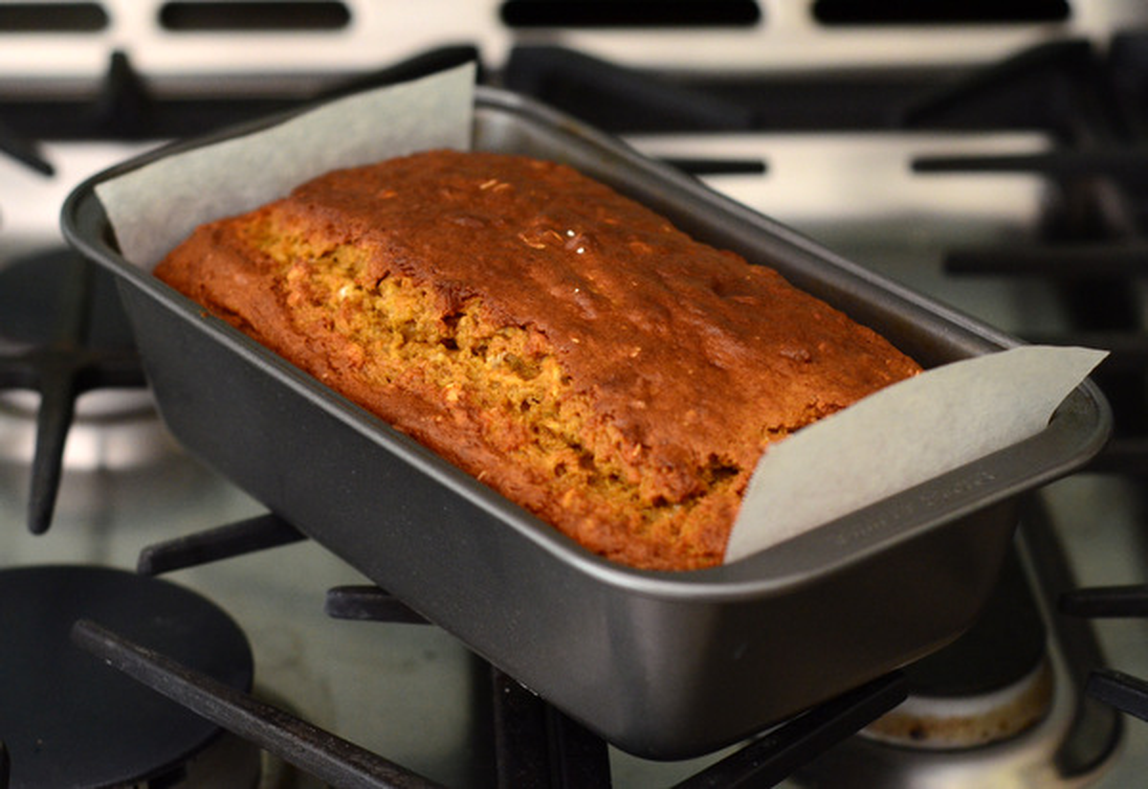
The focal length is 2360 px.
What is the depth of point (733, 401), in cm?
56.9
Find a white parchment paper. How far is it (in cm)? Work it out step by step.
Location: (785, 472)
Endpoints: (111, 180), (1015, 441)
Size in pixels = sqrt((1015 - 111)^2 + (441 - 180)^2) = 941 px
Real size ≈ 21.7 cm
Depth = focal length * real size / size in pixels = 2360 * 21.7 / 941 = 54.4 cm
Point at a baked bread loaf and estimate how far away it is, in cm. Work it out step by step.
Location: (540, 336)
Endpoints: (196, 232), (907, 376)
Size in pixels = sqrt((907 - 196)^2 + (376 - 232)^2) = 725 px
Real size ≈ 18.3 cm
Depth = focal length * real size / size in pixels = 2360 * 18.3 / 725 = 59.6 cm
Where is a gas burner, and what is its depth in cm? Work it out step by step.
Location: (978, 680)
Endpoints: (900, 745), (1041, 621)
Size in pixels = sqrt((1041 - 900)^2 + (745 - 621)^2) = 188 px
Real size ≈ 4.8 cm
Depth = focal length * real size / size in pixels = 2360 * 4.8 / 188 = 60.3 cm
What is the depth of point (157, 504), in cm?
68.5
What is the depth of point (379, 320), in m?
0.612
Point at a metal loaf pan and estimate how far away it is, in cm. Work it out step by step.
Location: (576, 594)
Endpoints: (155, 387), (990, 586)
Size in pixels = sqrt((990 - 155)^2 + (586 - 387)^2) = 858 px
Real size ≈ 19.7 cm
Depth = focal length * real size / size in pixels = 2360 * 19.7 / 858 = 54.2 cm
